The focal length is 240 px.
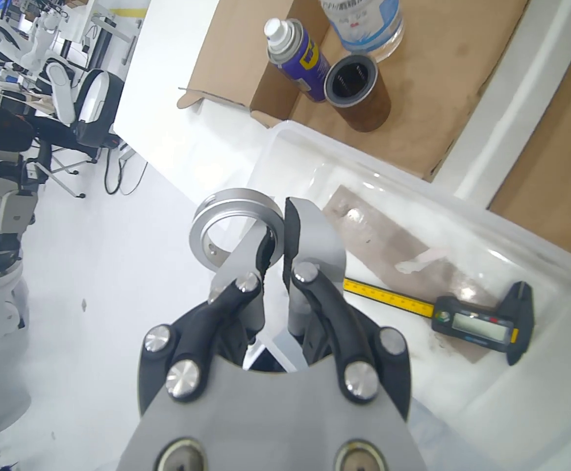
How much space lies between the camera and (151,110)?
534mm

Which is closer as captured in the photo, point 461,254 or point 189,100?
point 461,254

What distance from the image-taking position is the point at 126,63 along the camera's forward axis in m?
2.184

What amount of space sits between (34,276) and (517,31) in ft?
18.129

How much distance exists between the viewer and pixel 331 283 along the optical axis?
0.264 ft

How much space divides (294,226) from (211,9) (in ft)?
1.853

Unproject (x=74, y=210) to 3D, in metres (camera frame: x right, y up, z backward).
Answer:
(-2.666, 0.307, -2.756)

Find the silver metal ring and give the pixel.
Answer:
[201,239]

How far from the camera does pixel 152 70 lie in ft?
1.763

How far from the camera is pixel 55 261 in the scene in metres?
3.023

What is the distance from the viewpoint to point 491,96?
8.14 inches

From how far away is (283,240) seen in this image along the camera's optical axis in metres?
0.121

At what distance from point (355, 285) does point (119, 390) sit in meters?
2.832

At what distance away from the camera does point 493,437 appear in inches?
8.32

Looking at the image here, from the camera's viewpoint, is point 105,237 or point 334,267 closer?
point 334,267

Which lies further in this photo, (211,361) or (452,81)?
(452,81)

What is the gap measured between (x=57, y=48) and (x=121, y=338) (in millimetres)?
3234

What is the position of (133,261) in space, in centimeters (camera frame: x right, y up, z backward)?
(-131.6, -22.9, -197.8)
